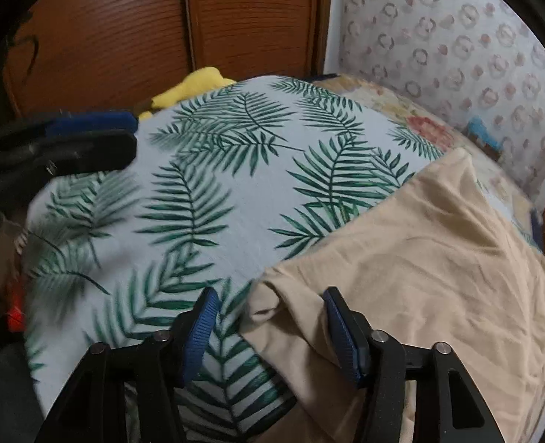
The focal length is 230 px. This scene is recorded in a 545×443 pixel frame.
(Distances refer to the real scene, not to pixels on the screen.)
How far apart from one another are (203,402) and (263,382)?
0.034 meters

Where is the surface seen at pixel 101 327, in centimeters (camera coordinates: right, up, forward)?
(-11.3, -6.8, 10.8)

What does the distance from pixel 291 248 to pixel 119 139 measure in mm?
114

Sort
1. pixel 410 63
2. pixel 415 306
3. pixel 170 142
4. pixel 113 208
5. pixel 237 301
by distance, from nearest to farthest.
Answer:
pixel 415 306
pixel 237 301
pixel 113 208
pixel 170 142
pixel 410 63

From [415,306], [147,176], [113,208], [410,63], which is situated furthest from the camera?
[410,63]

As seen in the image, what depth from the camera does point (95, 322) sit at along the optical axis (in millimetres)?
109

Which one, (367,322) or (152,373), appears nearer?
(152,373)

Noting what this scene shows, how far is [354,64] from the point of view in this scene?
163.9 centimetres

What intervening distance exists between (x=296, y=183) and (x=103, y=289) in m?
0.166

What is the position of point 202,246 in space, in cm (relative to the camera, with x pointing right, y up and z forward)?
(-4.7, -1.6, 14.7)

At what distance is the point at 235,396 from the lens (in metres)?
0.089

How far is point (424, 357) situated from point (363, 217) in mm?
103

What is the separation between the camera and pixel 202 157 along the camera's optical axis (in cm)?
20.2

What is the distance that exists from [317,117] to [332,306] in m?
0.221

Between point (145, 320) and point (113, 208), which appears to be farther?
point (113, 208)

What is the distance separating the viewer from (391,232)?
13.8cm

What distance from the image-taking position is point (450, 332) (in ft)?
0.277

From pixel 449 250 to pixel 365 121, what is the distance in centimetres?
19.6

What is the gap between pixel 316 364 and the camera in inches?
3.68

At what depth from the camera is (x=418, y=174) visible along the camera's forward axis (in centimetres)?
15.3

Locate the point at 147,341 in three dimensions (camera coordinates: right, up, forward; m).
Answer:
(-0.046, -0.044, 0.067)

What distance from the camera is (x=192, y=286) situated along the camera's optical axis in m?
0.130

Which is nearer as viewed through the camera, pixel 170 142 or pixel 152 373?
pixel 152 373
